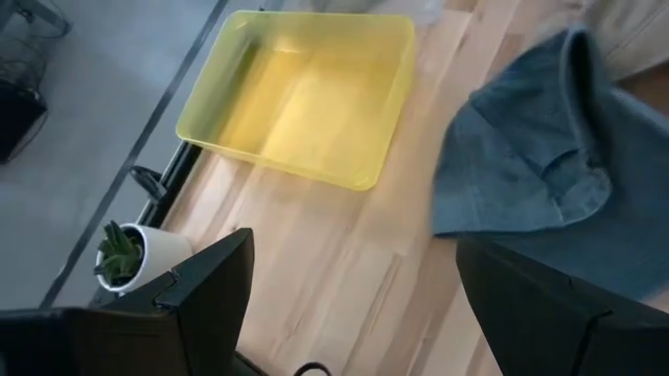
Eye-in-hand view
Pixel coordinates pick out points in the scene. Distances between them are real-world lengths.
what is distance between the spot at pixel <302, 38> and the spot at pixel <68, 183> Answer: 208.9 centimetres
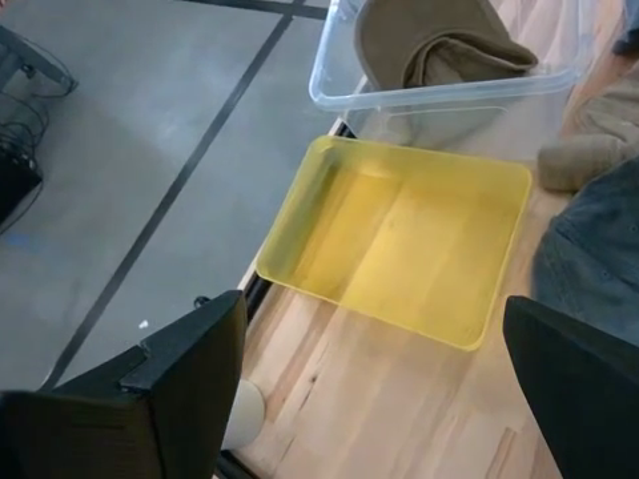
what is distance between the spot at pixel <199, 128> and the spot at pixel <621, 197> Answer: 196.2 centimetres
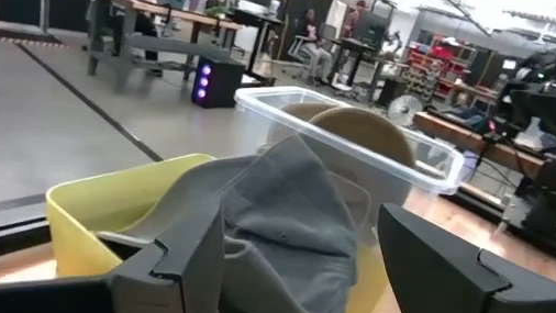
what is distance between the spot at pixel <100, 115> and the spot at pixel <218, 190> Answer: 274.9 centimetres
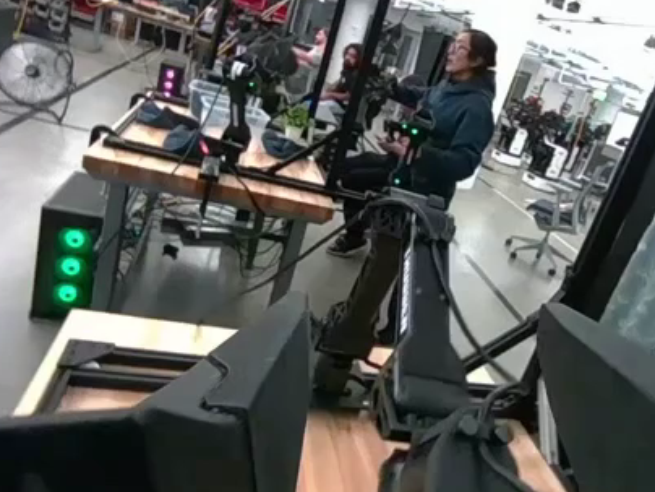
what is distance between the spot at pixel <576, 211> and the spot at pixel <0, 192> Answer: 453.7 centimetres
